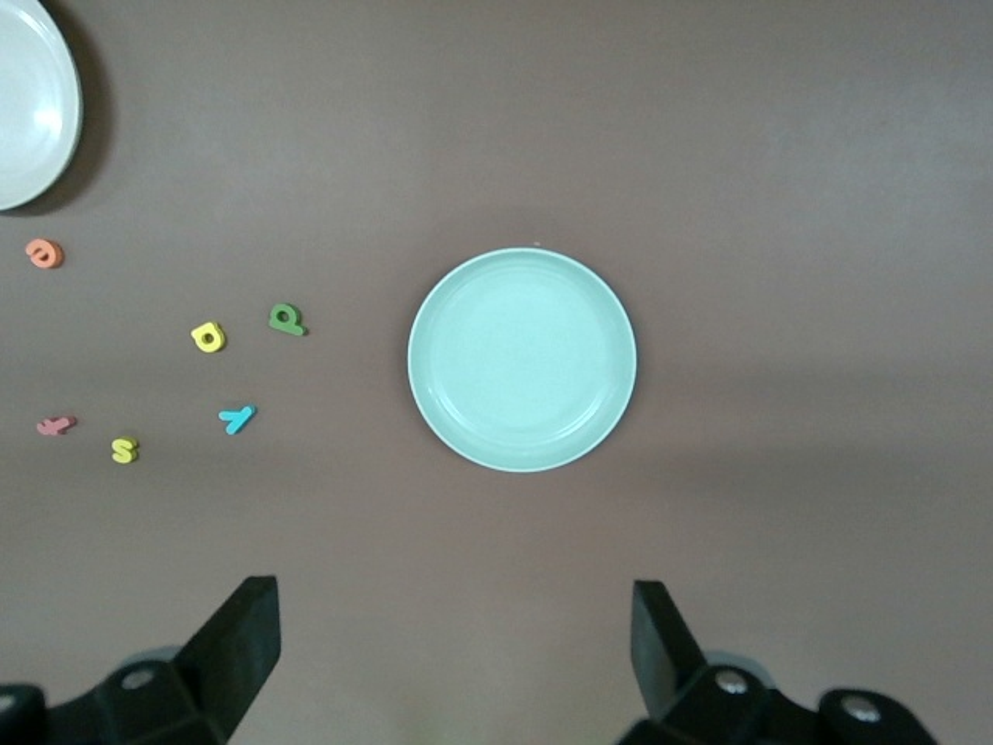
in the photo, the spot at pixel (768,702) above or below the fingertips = below
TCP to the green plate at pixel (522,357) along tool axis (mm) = 382
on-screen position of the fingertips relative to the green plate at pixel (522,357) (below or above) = below
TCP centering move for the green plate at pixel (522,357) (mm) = right: 34, up: 31
